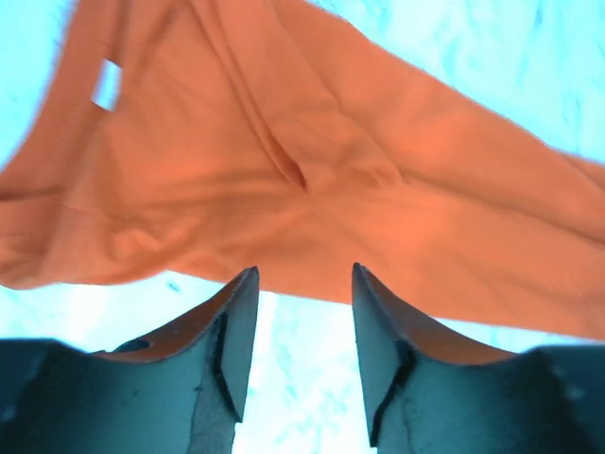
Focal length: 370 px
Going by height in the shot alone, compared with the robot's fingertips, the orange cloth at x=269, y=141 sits higher.
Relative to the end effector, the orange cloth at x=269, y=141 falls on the left.
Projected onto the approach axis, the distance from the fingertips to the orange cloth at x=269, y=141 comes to 0.128 meters.
